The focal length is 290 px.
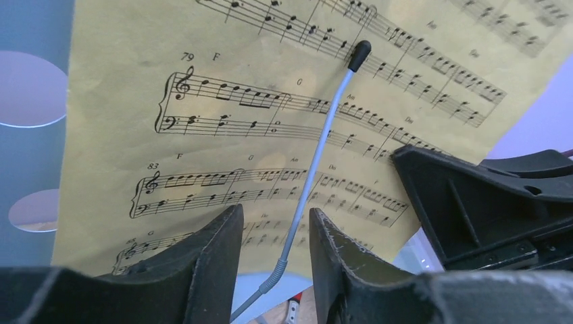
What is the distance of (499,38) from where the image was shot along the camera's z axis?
0.470ft

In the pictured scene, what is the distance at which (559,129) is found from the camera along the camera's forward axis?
618 mm

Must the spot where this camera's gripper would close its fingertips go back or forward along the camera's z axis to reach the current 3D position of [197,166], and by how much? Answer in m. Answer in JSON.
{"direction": "back", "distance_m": 0.026}

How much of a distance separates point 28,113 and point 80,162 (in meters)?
0.028

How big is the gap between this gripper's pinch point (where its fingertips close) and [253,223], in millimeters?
24

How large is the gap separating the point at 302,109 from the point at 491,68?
0.105 metres

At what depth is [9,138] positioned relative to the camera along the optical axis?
0.101 meters

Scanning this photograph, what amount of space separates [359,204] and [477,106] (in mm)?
87

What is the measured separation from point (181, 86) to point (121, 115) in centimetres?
2.1

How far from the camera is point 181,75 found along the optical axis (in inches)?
3.79

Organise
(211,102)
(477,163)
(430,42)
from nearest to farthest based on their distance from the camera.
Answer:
(211,102) < (430,42) < (477,163)

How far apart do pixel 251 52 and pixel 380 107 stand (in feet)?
0.248

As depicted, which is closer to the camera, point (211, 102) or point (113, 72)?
point (113, 72)

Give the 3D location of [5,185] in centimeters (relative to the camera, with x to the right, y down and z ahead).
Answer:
(-10.9, 0.9, 11.1)

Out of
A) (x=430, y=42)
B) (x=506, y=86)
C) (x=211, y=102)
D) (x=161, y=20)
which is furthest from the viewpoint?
(x=506, y=86)

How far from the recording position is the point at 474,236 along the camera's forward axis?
7.01 inches

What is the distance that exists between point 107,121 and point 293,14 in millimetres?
72

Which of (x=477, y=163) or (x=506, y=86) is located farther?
(x=477, y=163)

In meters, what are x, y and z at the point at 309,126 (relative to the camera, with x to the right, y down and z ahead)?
(0.009, -0.018, 0.141)

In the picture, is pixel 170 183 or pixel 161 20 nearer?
pixel 161 20

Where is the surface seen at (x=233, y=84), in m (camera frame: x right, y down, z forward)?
(-0.021, -0.029, 0.108)

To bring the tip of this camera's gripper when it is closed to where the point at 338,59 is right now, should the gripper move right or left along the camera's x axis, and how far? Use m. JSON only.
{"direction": "right", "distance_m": 0.028}

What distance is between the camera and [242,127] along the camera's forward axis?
0.398 ft

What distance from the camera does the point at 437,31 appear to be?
0.133 metres

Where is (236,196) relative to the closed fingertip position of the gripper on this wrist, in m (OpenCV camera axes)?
(-0.019, -0.008, -0.002)

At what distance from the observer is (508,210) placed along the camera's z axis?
17.7 cm

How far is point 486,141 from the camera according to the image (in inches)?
6.81
